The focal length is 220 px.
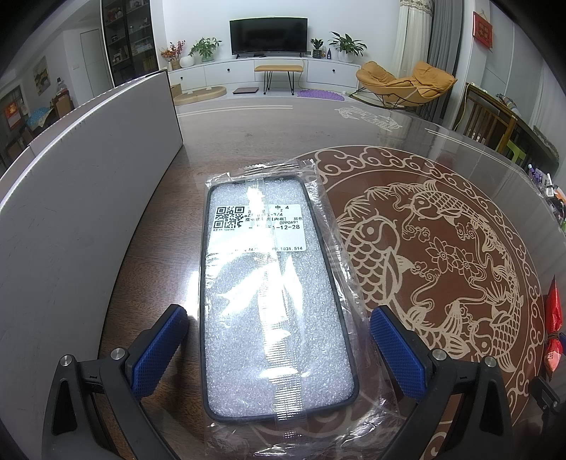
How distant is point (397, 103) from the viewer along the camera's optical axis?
4.509 feet

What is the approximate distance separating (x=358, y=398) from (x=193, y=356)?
97mm

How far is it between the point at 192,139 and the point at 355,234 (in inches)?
9.81

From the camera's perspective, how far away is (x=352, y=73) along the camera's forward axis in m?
1.92

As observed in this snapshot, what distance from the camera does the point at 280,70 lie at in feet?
5.86

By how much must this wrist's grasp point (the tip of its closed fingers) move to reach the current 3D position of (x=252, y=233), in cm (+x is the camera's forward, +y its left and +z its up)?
(2.3, 1.7, 4.1)

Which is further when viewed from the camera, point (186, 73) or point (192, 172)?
point (186, 73)

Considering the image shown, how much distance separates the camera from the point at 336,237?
16.0cm

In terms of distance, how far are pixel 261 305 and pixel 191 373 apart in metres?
0.06

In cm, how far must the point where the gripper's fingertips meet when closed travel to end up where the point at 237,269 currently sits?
3.1

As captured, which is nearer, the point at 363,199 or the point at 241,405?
the point at 241,405

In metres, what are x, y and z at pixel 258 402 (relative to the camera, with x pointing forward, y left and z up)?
(0.090, 0.010, -0.082)

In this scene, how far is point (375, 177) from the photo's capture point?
20.5 cm

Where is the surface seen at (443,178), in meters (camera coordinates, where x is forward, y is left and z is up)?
(0.219, -0.222, 0.085)

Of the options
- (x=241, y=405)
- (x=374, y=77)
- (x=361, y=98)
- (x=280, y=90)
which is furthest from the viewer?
(x=280, y=90)

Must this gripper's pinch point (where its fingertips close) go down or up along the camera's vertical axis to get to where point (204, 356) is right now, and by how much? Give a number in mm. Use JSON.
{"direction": "down", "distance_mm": 29}

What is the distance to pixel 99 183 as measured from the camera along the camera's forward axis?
11.2 centimetres

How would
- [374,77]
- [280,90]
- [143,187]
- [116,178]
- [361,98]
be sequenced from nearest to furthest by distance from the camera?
1. [116,178]
2. [143,187]
3. [374,77]
4. [361,98]
5. [280,90]

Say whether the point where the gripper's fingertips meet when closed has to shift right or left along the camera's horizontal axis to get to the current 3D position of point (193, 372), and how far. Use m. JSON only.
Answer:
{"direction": "left", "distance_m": 0.048}

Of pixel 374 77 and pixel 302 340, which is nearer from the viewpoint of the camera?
pixel 302 340

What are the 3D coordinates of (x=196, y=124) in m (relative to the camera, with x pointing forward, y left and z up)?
(0.298, 0.129, 0.189)

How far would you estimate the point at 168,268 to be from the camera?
0.14 m

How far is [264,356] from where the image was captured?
105 millimetres

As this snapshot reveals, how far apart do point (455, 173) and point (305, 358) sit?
1.079 feet

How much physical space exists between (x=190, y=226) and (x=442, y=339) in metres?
0.21

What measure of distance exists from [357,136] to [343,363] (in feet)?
0.92

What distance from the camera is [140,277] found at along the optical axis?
140mm
